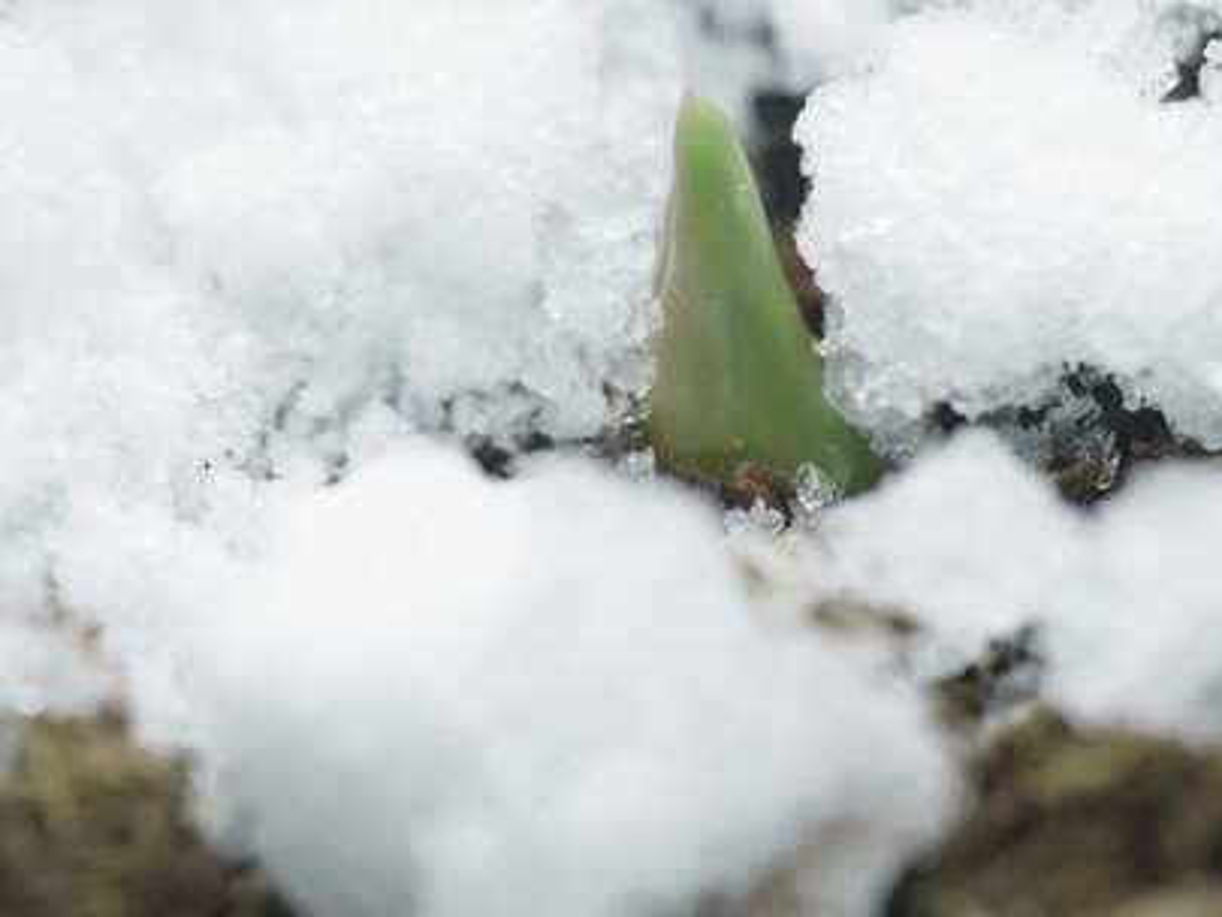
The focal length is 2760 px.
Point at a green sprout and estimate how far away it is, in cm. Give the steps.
Position in the image: (737, 333)
Edges: (686, 98), (776, 487)
Apparent size = √((776 - 686)² + (487 - 98)²) = 399 px
True size ≈ 2.4 cm
Depth = focal length × true size / apparent size = 2760 × 2.4 / 399 = 16.6 cm
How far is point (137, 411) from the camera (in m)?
0.177
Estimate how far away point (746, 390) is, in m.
0.167
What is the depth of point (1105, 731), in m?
0.139
